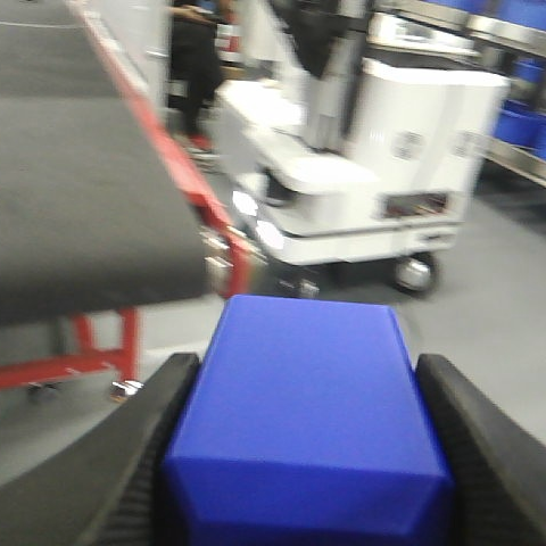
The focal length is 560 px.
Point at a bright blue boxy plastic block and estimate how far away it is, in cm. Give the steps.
Pixel: (304, 444)
Edge pixels: (180, 420), (428, 420)
Apparent span = 428 − 180 = 248 px
Actual span ≈ 4.3 cm
Depth = focal length × actual span / apparent span = 560 × 4.3 / 248 = 9.7 cm
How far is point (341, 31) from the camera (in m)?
1.607
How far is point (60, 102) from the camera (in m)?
1.026
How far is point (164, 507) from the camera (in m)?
0.086
